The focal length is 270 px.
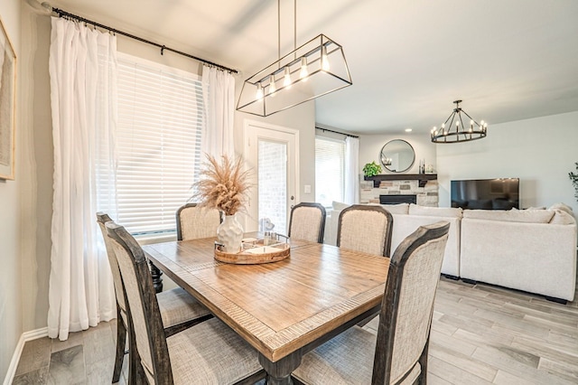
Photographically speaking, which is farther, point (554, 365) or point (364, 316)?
point (554, 365)

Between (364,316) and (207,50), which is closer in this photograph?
(364,316)

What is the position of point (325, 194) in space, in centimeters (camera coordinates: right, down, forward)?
(83, 5, 604)

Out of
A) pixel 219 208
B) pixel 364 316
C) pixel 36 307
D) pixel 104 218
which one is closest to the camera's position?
pixel 364 316

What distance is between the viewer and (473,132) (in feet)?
13.0

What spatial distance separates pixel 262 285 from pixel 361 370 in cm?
50

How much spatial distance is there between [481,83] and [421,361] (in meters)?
4.05

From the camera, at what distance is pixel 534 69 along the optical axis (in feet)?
10.7

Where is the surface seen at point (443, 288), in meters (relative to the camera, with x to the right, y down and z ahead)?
(1.79, 1.11, 3.07)

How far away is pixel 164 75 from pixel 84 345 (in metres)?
2.50

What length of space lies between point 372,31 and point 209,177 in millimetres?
2066

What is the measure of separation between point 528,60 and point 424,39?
1457 mm

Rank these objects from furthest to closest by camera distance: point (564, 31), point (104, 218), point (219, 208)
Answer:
point (564, 31) > point (219, 208) > point (104, 218)

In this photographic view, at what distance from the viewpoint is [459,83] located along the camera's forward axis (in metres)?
3.72

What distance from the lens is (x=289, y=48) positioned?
2.83 meters

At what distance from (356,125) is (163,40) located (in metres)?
4.37

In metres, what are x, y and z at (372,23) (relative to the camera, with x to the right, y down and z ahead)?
(0.75, -1.52, 2.38)

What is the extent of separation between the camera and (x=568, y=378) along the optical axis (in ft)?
5.29

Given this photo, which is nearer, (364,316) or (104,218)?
(364,316)

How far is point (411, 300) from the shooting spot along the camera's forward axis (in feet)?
2.67

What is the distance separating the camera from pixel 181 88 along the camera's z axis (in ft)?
9.48

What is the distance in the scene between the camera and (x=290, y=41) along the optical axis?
2.68m

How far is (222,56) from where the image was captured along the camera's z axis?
3.02 meters
